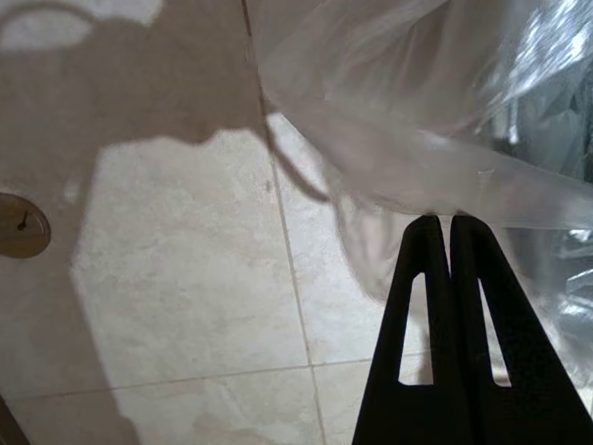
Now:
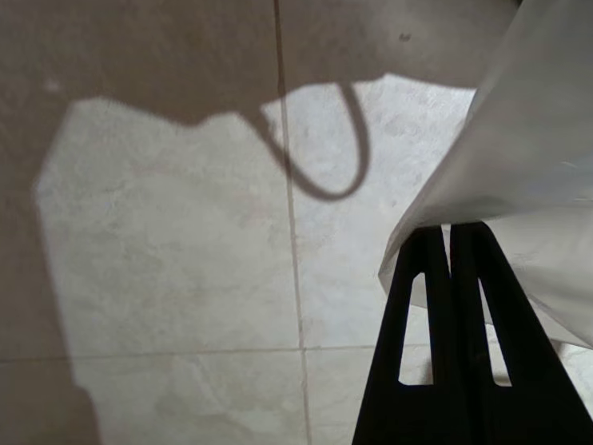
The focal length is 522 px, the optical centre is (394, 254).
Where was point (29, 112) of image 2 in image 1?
[84, 193]
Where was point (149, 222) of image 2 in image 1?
[177, 270]
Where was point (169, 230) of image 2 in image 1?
[193, 275]
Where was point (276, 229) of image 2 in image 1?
[278, 267]
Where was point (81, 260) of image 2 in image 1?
[126, 304]
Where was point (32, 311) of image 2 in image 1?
[90, 349]
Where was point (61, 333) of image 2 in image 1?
[114, 366]
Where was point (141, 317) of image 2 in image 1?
[176, 348]
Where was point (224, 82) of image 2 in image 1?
[227, 156]
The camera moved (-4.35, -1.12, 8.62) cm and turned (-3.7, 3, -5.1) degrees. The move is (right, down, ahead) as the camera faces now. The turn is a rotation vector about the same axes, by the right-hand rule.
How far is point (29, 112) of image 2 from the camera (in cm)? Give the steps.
Same point in image 1: (84, 193)
Lens distortion: small
Corrected for the turn = (84, 193) rotated by (3.7, -3, 5.1) degrees = (50, 126)
Disparity in x = 50 - 29 = 21 px
Pixels from centre = 50 - 394 = -344 px
Depth = (focal length * move right - pixels from centre * move ahead) / disparity = (522 * (-4.35) - (-344) * 8.62) / 21 = (-2270.7 - (-2965.28)) / 21 = 694.58 / 21 = 33.1 cm
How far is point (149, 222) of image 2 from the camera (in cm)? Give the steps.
Same point in image 1: (177, 270)
Lens distortion: small
Corrected for the turn = (177, 270) rotated by (3.7, -3, 5.1) degrees = (145, 215)
Disparity in y = 215 - 222 = -7 px, too small to triangulate
Depth ~ 38.1 cm
